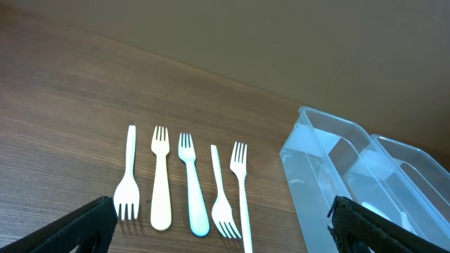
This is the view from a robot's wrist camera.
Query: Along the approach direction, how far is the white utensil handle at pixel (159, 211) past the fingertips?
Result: Estimated 11.6 cm.
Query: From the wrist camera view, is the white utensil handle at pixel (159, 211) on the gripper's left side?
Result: Yes.
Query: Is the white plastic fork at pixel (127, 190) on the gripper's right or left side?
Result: Pretty sure it's left.
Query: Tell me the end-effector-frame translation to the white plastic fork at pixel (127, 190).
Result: It's 11.1 cm left, 10.6 cm down and 13.0 cm forward in the gripper's frame.
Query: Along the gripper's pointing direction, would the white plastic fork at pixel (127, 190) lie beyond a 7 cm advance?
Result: Yes.
